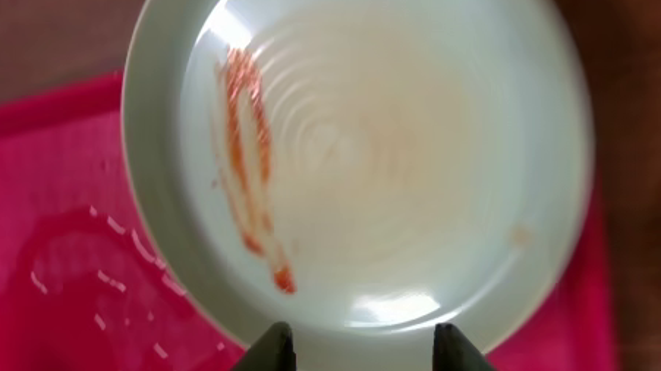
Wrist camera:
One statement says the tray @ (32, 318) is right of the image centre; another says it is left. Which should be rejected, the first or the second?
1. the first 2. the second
1. the first

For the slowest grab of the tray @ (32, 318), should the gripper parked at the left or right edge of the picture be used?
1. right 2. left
1. right

